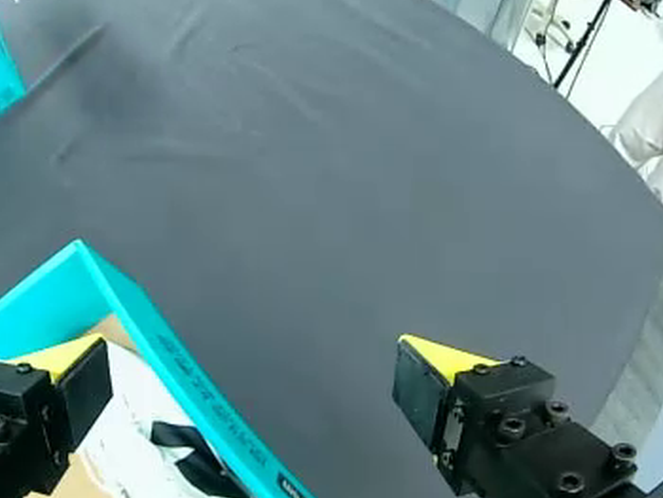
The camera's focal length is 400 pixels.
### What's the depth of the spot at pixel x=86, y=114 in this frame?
approx. 0.459 metres

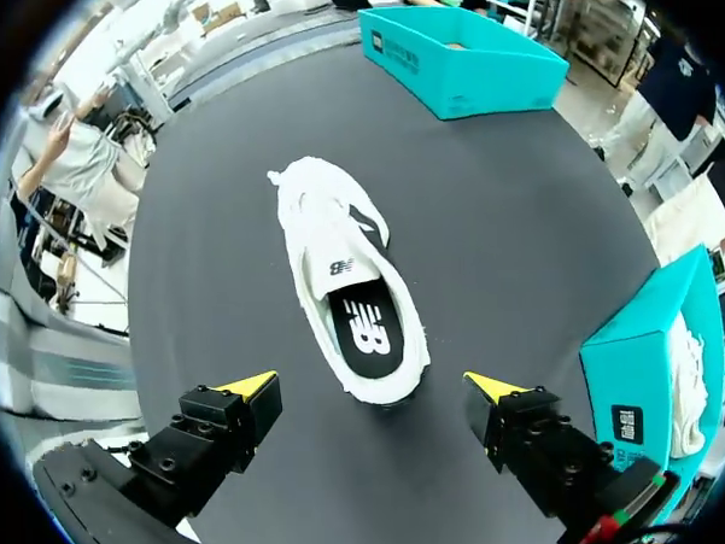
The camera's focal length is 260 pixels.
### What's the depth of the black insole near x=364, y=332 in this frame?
approx. 0.224 metres

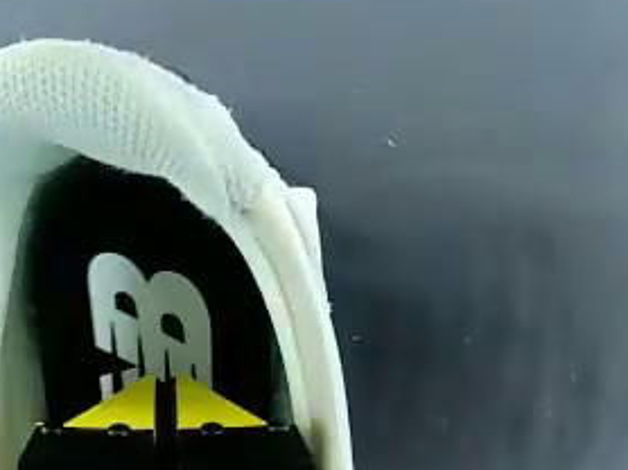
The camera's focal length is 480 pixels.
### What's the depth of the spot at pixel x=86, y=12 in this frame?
approx. 0.160 metres

